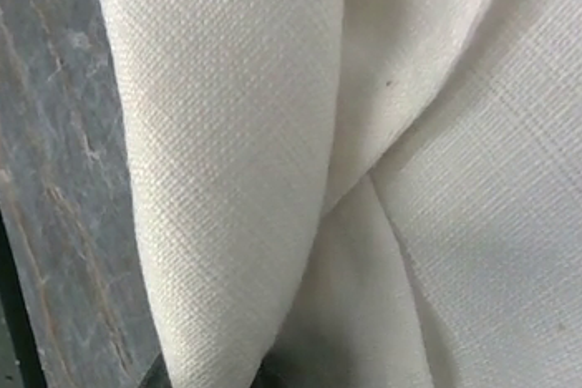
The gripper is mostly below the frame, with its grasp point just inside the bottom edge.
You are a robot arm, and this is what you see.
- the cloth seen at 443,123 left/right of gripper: right
